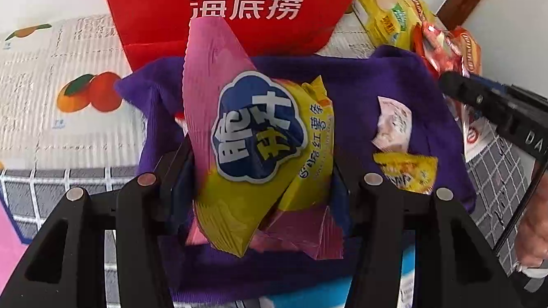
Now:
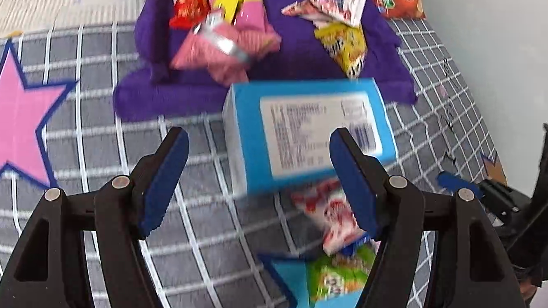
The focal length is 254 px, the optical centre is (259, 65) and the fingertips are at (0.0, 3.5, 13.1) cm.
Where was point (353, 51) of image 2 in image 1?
[420, 188]
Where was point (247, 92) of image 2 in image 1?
out of view
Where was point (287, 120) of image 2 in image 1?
out of view
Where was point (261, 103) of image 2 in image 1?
out of view
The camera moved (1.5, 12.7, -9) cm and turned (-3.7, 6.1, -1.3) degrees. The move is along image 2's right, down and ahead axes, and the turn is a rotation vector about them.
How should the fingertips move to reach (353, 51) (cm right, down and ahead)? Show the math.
Match in image 1: (420, 188)
Lens distortion: too large to triangulate
Depth by eye ≈ 29.7 cm
Right of the camera ≈ 11.6 cm
Down from the camera ≈ -1.8 cm
From the fingertips = (right, down, depth) - fingertips = (11.6, -1.8, 29.7) - (0.0, 3.5, 13.1) = (11.6, -5.3, 16.6) cm
Would the fingertips close on that exact spot? no
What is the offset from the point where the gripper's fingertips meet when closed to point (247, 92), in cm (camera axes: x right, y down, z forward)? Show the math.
Match in image 1: out of view, so can't triangulate
Depth by eye ≈ 20.2 cm
Right of the camera = (x - centre x) · depth / focal length = (247 - 259) · 20.2 / 254 = -1.0 cm
Down from the camera = (y - centre y) · depth / focal length = (92 - 65) · 20.2 / 254 = 2.1 cm
From the fingertips = (right, down, depth) - fingertips = (-1.0, 2.1, 20.2) - (0.0, 3.5, 13.1) = (-1.0, -1.4, 7.1) cm
Would the fingertips close on that exact spot? no
